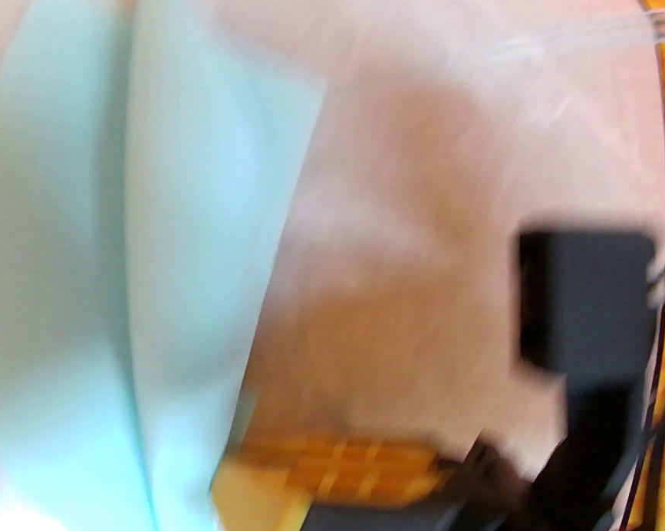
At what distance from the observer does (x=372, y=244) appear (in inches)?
7.44

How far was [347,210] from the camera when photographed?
0.594 ft

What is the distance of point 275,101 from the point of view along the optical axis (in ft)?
0.526

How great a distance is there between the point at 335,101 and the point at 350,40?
2.7cm

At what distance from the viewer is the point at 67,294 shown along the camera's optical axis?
0.120 meters

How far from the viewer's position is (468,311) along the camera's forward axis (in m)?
0.230

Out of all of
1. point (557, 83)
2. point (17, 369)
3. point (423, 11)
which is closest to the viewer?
point (17, 369)

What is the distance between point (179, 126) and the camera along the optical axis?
13.9 cm

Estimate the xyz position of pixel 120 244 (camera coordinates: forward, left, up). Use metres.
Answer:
(0.130, 0.056, 0.006)

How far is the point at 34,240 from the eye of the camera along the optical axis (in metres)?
0.114

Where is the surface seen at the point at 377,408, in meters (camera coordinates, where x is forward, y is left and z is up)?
(0.195, -0.018, -0.055)

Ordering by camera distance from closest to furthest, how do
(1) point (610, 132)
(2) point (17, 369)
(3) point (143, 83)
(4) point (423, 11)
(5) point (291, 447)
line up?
(2) point (17, 369) < (3) point (143, 83) < (5) point (291, 447) < (4) point (423, 11) < (1) point (610, 132)

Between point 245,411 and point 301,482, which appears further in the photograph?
point 245,411

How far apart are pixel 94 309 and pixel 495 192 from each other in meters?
0.190

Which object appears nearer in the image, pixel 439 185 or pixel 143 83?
pixel 143 83

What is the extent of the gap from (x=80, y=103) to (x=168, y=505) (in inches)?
4.69

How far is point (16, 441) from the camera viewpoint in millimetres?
110

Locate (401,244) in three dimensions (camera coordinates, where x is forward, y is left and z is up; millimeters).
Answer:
(200, -27, 8)

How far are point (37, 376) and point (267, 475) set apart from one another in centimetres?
6.6

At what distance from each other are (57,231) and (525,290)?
0.421 feet

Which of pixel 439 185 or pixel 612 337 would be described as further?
pixel 439 185

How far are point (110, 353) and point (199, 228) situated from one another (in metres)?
0.043

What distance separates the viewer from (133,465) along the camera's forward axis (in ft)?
0.432
